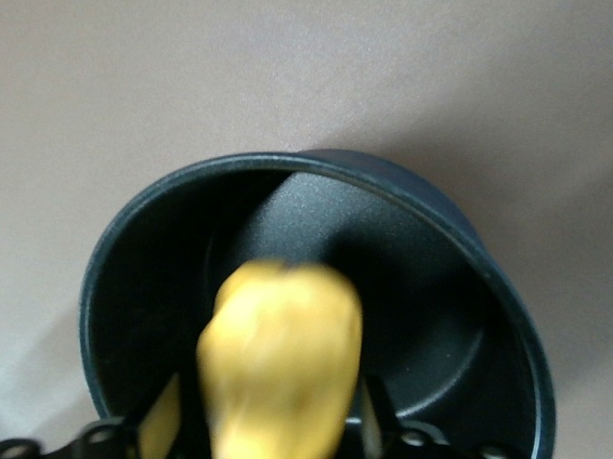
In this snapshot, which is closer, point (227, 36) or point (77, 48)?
point (227, 36)

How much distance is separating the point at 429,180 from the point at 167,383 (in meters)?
0.137

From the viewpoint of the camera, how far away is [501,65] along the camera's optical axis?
0.564 feet

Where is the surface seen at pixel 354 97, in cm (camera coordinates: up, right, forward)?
(6.0, 2.2, 19.2)

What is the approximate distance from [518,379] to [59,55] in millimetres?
274

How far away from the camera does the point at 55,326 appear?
28.4 centimetres

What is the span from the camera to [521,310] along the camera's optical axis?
11.3 centimetres

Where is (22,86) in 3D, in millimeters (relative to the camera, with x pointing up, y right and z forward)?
(84, -166, 242)

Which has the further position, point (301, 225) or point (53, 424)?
point (53, 424)

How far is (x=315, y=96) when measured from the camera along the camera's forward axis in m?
0.197

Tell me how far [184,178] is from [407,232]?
3.98 inches

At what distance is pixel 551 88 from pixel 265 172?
123 millimetres

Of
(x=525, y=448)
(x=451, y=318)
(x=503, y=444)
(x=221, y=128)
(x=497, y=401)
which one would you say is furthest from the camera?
(x=221, y=128)

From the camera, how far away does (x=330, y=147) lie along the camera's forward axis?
0.200m

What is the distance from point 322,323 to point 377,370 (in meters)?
0.079

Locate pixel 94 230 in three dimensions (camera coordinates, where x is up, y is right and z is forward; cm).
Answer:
(0.0, -12.9, 25.3)

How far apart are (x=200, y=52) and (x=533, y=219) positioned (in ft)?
0.569

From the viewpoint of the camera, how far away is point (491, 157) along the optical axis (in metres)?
0.181

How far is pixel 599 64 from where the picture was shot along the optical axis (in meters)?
0.163

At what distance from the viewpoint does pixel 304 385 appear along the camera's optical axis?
14.6 centimetres

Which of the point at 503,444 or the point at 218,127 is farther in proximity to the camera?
the point at 218,127

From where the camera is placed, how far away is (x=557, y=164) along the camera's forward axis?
0.573 ft

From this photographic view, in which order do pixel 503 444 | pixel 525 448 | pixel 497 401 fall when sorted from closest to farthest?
1. pixel 503 444
2. pixel 525 448
3. pixel 497 401
